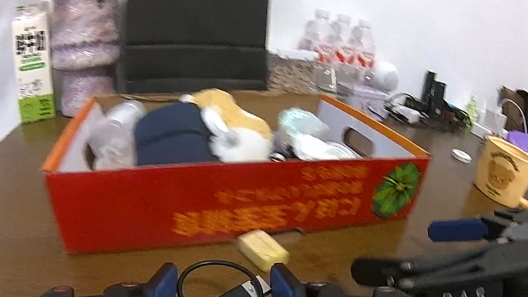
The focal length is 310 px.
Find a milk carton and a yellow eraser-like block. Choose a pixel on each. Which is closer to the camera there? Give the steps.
Milk carton: at (35, 101), depth ≈ 49.7 cm
Yellow eraser-like block: at (259, 246), depth ≈ 22.2 cm
Comparison: 22.2 < 49.7
Answer: yellow eraser-like block
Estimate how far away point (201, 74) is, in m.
0.53
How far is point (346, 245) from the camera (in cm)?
24.5
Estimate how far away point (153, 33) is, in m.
0.48
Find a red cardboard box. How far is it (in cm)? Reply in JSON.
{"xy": [175, 205], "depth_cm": 21.0}
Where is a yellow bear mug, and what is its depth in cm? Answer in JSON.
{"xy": [493, 178], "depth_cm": 32.8}
